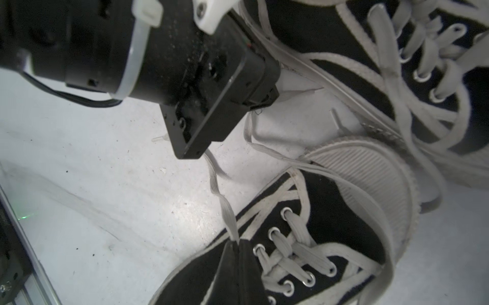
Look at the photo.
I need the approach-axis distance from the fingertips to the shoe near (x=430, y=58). 0.049m.
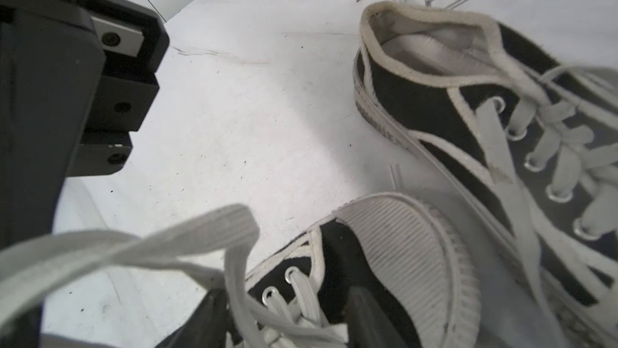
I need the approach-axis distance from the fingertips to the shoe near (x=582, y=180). 0.041m.
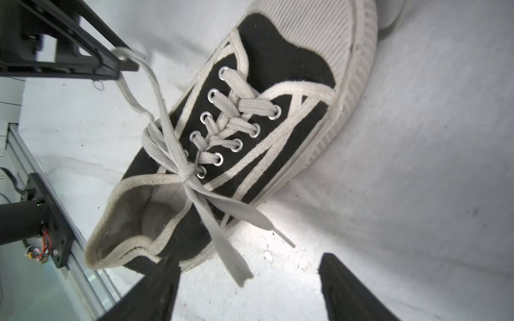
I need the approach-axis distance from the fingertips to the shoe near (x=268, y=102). 0.046m.
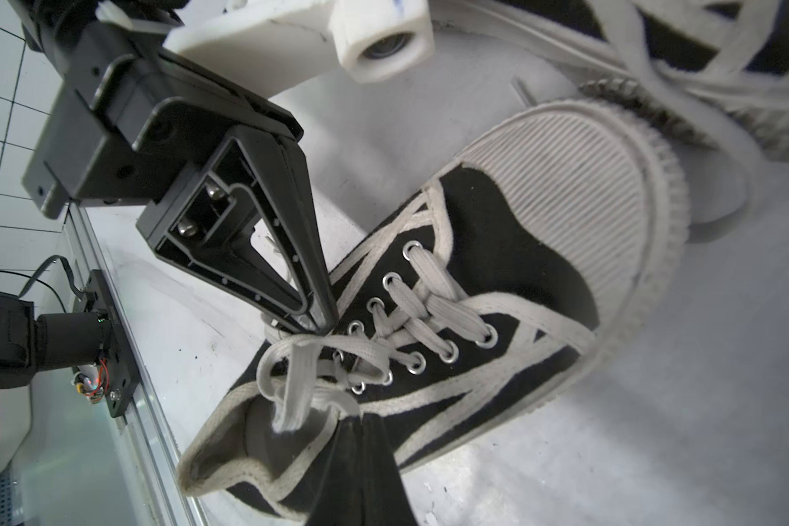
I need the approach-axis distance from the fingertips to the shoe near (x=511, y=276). 0.035m.
